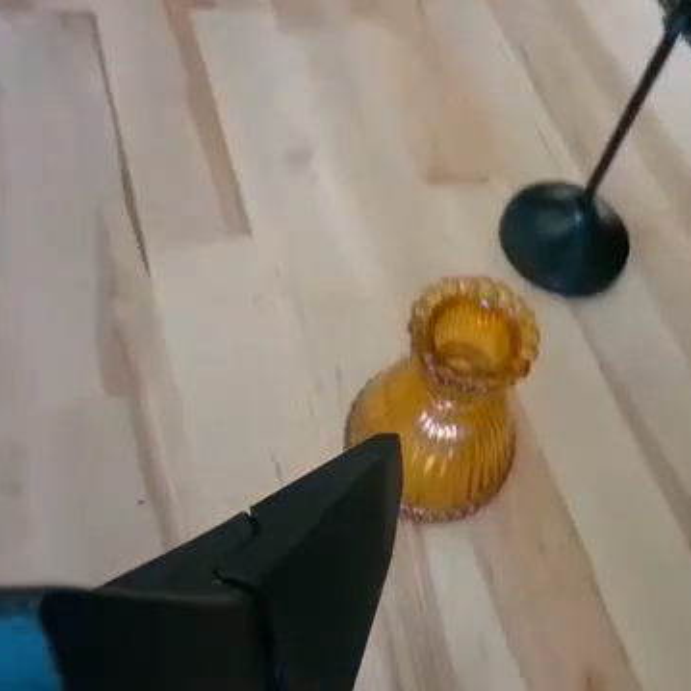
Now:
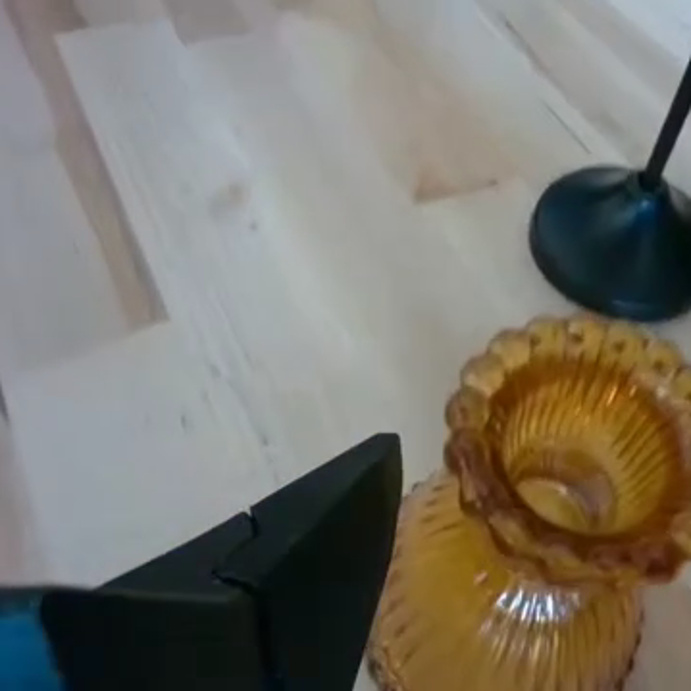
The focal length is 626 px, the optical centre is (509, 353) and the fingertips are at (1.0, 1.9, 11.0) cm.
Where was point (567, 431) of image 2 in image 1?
[473, 337]
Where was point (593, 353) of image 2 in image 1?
[486, 296]
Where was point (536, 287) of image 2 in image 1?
[497, 258]
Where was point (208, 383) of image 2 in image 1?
[272, 280]
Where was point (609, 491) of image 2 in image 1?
[486, 362]
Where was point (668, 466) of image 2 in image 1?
[511, 350]
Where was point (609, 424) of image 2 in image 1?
[493, 337]
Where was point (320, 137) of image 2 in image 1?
[367, 122]
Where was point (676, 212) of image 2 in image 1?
[600, 228]
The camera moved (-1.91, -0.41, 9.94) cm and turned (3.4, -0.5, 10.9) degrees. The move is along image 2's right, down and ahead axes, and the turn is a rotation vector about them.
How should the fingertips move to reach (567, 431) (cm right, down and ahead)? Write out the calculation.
In image 1: (473, 337)
Lens distortion: small
Without the rotation = (473, 337) rotated by (-3.4, 0.5, -10.9) degrees = (480, 381)
Shift in x = 480 - 567 = -87 px
Pixels from centre = 480 - 509 = -29 px
Depth = (focal length * move right - pixels from centre * move ahead) / shift = (626 * (-1.91) - (-29) * 9.94) / (-87) = (-1195.66 - (-288.26)) / (-87) = -907.4 / (-87) = 10.4 cm
Right of the camera = (x - centre x) * depth / focal length = (567 - 509) * 10.4 / 626 = 1.0 cm
Down from the camera = (y - centre y) * depth / focal length = (431 - 353) * 10.4 / 626 = 1.3 cm
Offset = (right, down, depth) - fingertips = (1.0, 1.3, 10.4) - (1.0, 1.9, 11.0) = (0.0, -0.6, -0.6) cm
Would closing now pinch that exact spot? yes
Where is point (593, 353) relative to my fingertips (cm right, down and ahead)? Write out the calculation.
In image 1: (486, 296)
Lens distortion: small
Without the rotation = (486, 296) rotated by (-3.4, 0.5, -10.9) degrees = (485, 338)
Shift in x = 485 - 593 = -108 px
Pixels from centre = 485 - 509 = -24 px
Depth = (focal length * move right - pixels from centre * move ahead) / shift = (626 * (-1.91) - (-24) * 9.94) / (-108) = (-1195.66 - (-238.56)) / (-108) = -957.1 / (-108) = 8.9 cm
Right of the camera = (x - centre x) * depth / focal length = (593 - 509) * 8.9 / 626 = 1.2 cm
Down from the camera = (y - centre y) * depth / focal length = (353 - 353) * 8.9 / 626 = 0.0 cm
Offset = (right, down, depth) - fingertips = (1.2, 0.0, 8.9) - (1.0, 1.9, 11.0) = (0.2, -1.9, -2.1) cm
Would closing now pinch that exact spot? no
